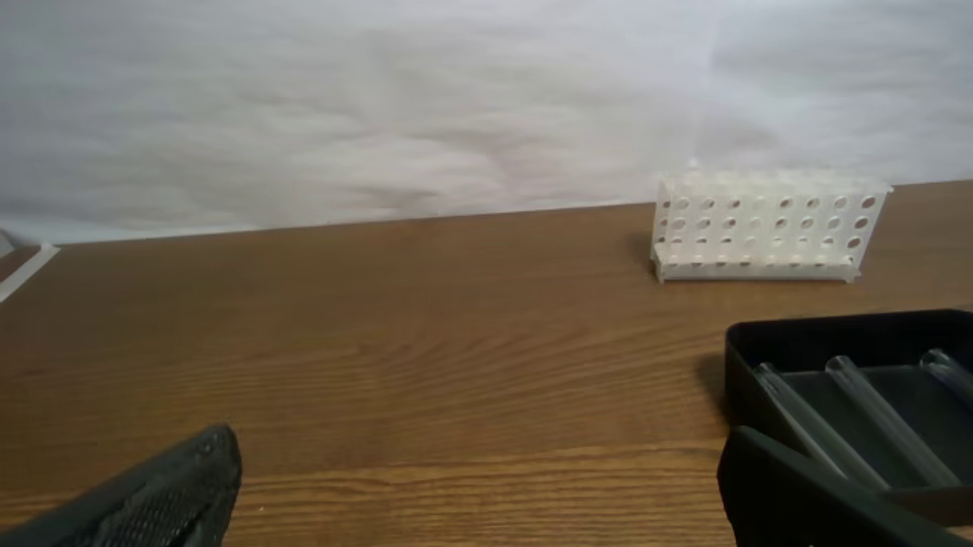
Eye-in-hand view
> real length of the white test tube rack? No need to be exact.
Approximately 190 mm
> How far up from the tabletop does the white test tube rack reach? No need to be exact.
Approximately 90 mm
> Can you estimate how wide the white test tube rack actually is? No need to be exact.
Approximately 100 mm
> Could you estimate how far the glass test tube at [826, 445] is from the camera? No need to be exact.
Approximately 289 mm
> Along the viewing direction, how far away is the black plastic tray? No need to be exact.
Approximately 340 mm
